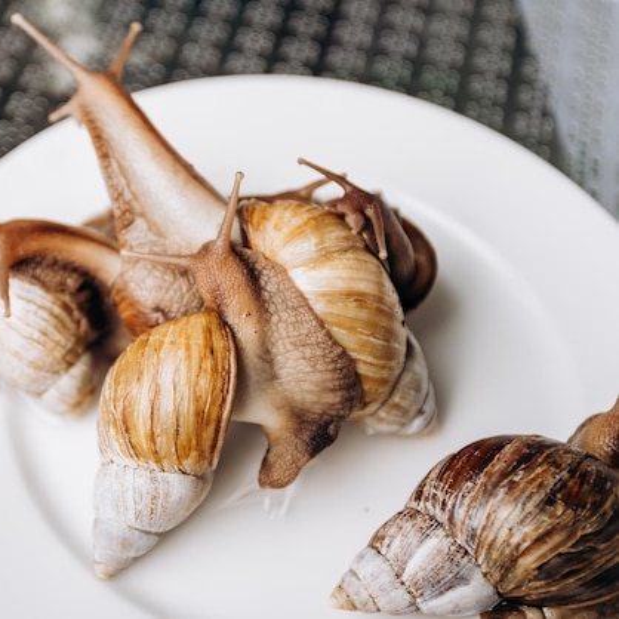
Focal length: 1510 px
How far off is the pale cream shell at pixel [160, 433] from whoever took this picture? 39.0 cm
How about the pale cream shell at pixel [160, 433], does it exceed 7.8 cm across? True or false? false
